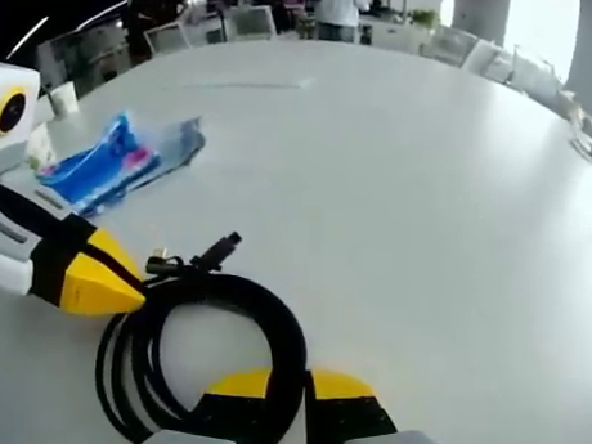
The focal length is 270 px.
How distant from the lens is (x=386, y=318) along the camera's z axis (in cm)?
14.0

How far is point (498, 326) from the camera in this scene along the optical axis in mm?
130

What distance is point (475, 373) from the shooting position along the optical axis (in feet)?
0.367

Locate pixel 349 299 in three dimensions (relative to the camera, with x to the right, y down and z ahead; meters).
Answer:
(0.031, 0.044, 0.150)

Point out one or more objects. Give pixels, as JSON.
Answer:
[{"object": "cable", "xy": [246, 290]}]

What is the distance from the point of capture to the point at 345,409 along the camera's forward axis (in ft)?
0.229

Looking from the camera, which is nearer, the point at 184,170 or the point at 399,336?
the point at 399,336

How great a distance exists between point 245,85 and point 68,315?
0.421m

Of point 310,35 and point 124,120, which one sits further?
point 310,35

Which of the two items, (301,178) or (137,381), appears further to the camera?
(301,178)

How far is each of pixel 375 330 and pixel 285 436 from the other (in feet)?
0.242

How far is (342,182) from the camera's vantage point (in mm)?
224

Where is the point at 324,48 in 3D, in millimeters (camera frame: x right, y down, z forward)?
(90, -521, 692)

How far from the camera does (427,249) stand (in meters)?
0.174

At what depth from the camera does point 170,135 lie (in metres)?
0.286

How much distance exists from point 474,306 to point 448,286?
0.076 feet

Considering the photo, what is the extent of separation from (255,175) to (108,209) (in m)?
0.140

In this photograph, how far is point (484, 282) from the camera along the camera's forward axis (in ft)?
0.504
